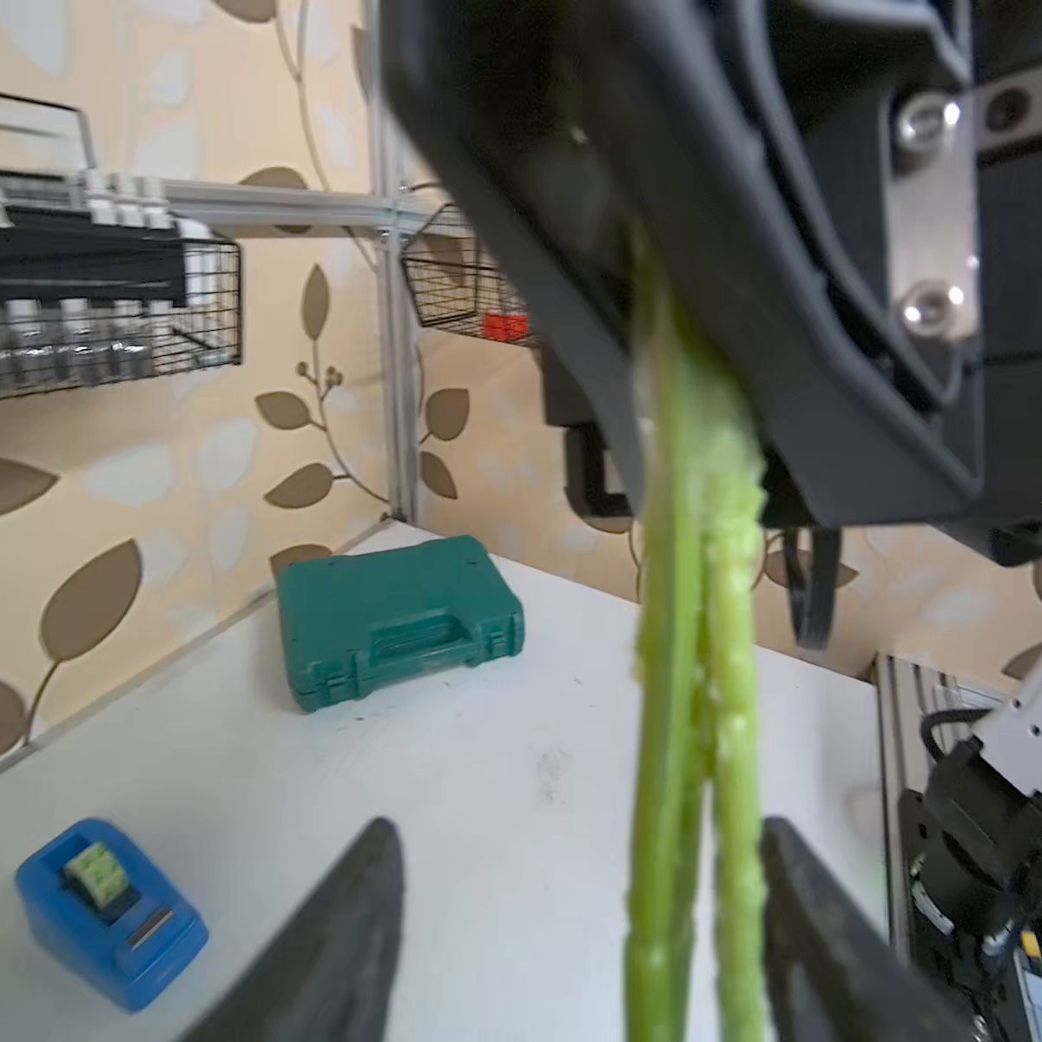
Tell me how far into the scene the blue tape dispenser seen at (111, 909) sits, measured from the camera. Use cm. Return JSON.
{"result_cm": 37.1}
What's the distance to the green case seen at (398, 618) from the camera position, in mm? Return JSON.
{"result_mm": 615}
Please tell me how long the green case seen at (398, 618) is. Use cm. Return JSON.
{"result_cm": 23.9}
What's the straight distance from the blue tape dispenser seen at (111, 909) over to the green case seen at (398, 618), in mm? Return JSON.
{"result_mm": 299}
